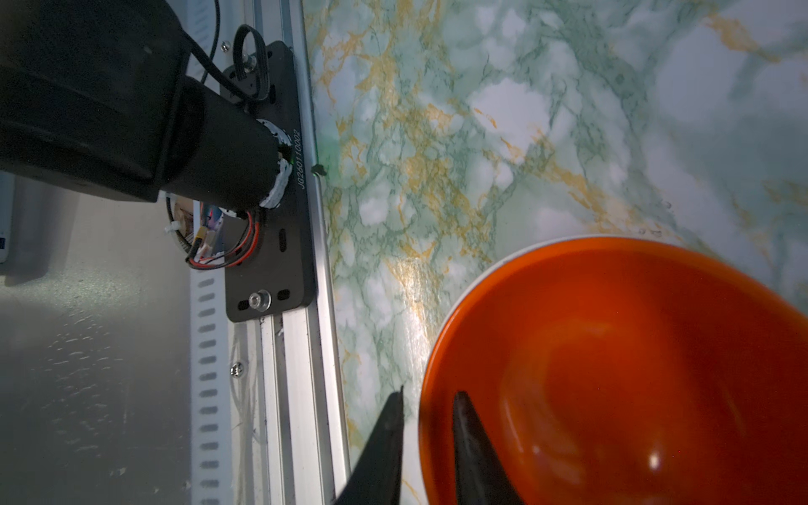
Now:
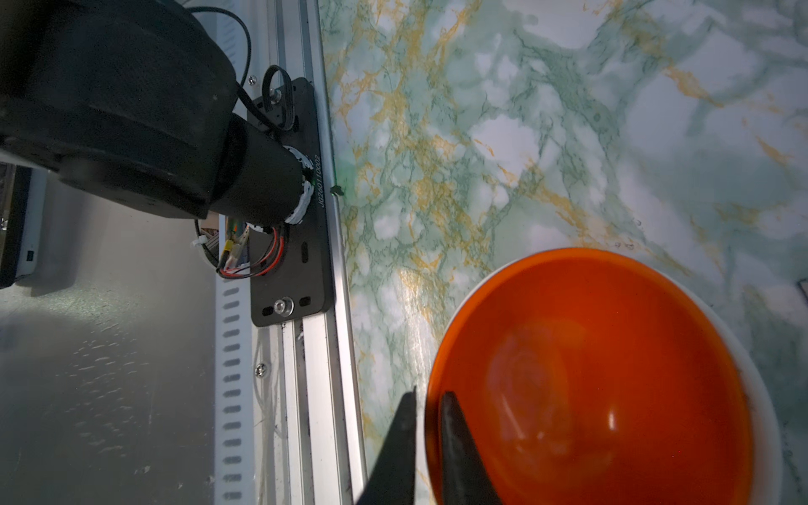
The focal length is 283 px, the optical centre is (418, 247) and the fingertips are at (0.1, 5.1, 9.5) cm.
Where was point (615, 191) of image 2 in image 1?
[641, 168]
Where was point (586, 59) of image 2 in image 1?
[607, 9]
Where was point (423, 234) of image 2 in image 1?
[414, 219]
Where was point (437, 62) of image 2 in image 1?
[431, 19]
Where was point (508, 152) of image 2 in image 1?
[513, 123]
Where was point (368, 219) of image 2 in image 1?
[353, 202]
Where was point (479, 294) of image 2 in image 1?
[481, 288]
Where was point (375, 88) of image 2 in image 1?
[361, 52]
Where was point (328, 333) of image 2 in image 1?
[310, 330]
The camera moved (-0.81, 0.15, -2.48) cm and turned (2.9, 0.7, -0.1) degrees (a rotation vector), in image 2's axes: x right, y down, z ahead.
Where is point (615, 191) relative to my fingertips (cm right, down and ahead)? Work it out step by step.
Match in image 1: (641, 168)
Lens distortion: small
Without the rotation = (641, 168) rotated by (-2.9, -0.7, 0.1) degrees = (633, 184)
Disparity in x = 633 - 615 = 18 px
Pixels from centre = 633 - 418 = 215 px
Depth = (focal length * move right - pixels from centre * move ahead) / disparity = (283 * (-0.81) - 215 * (-2.48)) / 18 = (-229.23 - (-533.2)) / 18 = 303.97 / 18 = 16.9 cm
Right of the camera: about 11.7 cm
Down from the camera: about -3.1 cm
From the fingertips = (right, down, depth) - fingertips = (11.7, -3.1, 16.9) - (0.1, 5.1, 9.5) = (11.6, -8.2, 7.4) cm
If I closed now, would that point be between the fingertips? no
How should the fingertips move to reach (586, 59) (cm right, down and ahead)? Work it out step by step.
Match in image 1: (607, 9)
Lens distortion: small
Without the rotation = (607, 9) rotated by (-2.9, -0.7, 0.1) degrees = (595, 34)
Disparity in y = 34 - 59 = -25 px
Pixels from centre = 34 - 247 = -213 px
Depth = (focal length * move down - pixels from centre * move ahead) / disparity = (283 * 0.15 - (-213) * (-2.48)) / (-25) = (42.45 - 528.24) / (-25) = -485.79 / (-25) = 19.4 cm
Right of the camera: about 11.4 cm
Down from the camera: about -12.0 cm
From the fingertips = (right, down, depth) - fingertips = (11.4, -12.0, 19.4) - (0.1, 5.1, 9.5) = (11.3, -17.1, 9.9) cm
If I closed now, would that point be between the fingertips? no
